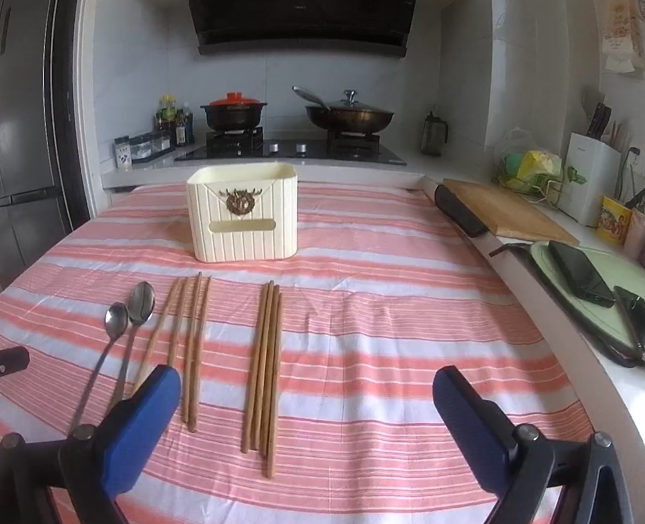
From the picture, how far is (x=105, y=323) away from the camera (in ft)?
1.010

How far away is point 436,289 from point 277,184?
0.266 m

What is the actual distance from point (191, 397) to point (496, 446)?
0.251 metres

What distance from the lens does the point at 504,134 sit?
2.707 feet

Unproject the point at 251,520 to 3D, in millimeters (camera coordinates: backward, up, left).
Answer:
(-150, -176, 46)

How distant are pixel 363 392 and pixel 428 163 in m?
0.933

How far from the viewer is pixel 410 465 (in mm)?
195

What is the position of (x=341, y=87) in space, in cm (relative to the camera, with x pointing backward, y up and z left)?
(-121.2, 78.2, -9.3)

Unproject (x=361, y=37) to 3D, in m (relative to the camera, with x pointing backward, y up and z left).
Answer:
(-1.019, 0.934, -0.174)

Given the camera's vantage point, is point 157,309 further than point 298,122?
No

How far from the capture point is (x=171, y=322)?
0.326 meters

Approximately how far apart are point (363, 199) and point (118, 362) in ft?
2.070

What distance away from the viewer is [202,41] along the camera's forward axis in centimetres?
99.5

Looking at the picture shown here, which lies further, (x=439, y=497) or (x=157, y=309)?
(x=157, y=309)

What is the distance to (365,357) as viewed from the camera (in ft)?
0.982

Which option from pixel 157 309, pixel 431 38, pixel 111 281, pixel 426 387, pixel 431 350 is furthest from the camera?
pixel 431 38

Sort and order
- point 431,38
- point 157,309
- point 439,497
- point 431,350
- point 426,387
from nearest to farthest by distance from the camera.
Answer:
point 439,497 → point 426,387 → point 431,350 → point 157,309 → point 431,38

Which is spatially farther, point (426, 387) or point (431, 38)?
point (431, 38)

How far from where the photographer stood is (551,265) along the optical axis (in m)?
0.350

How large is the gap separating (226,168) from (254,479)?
0.465 m

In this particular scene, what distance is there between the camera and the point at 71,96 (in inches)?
23.62

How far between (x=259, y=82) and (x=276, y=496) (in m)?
1.442

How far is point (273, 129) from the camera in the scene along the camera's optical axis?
1.304 m
